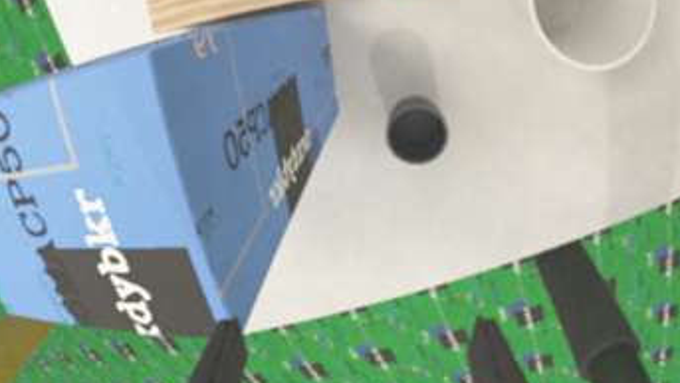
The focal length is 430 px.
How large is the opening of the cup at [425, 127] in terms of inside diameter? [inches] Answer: approx. 1.7 in
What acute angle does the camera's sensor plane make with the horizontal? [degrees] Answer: approx. 27 degrees
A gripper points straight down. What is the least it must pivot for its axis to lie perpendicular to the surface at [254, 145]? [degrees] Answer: approx. 90 degrees
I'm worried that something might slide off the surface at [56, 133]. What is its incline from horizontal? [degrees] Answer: approx. 0 degrees
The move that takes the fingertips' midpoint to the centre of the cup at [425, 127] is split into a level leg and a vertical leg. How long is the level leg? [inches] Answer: approx. 1.3 in
